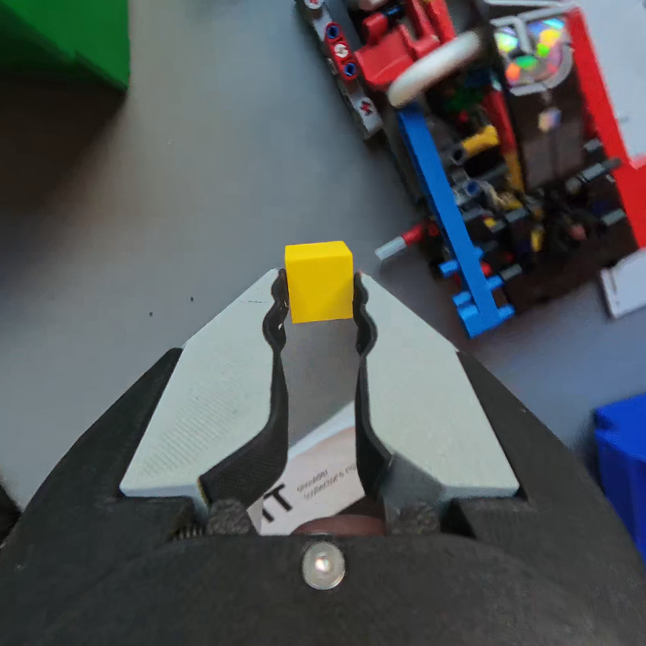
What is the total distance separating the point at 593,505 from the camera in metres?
0.062

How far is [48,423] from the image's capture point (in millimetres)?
220

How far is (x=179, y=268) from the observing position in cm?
20.1

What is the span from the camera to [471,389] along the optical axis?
0.084m

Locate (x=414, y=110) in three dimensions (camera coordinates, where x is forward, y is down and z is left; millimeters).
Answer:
(138, -82, -35)

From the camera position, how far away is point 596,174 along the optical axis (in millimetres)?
143

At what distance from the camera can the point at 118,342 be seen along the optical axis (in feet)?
0.688

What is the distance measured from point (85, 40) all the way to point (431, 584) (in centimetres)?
19.0

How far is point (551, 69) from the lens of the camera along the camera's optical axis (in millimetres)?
120

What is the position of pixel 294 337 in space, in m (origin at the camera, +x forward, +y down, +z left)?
(0.213, 0.008, 0.017)

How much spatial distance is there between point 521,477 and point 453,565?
2.4cm

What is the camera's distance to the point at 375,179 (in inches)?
7.58

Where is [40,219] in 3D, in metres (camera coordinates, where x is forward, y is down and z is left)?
(0.190, -0.054, 0.148)

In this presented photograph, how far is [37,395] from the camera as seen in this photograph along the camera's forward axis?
0.708 feet
